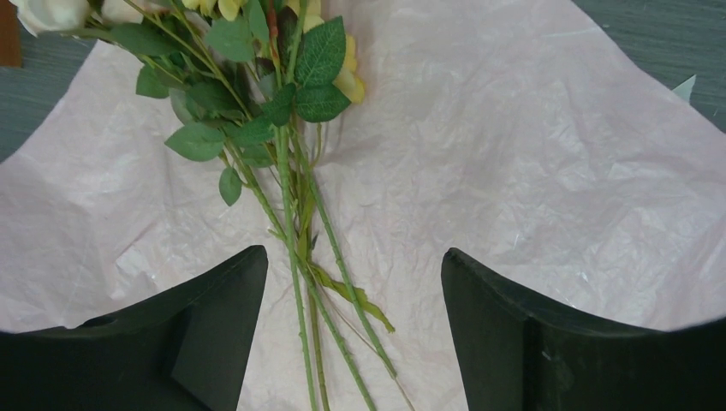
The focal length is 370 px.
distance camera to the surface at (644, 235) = 28.0 cm
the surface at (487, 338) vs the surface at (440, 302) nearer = the surface at (487, 338)
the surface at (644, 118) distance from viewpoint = 27.4 cm
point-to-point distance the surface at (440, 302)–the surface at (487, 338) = 23.5 cm
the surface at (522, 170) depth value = 29.4 cm
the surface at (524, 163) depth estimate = 29.2 cm
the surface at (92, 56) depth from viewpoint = 32.1 cm
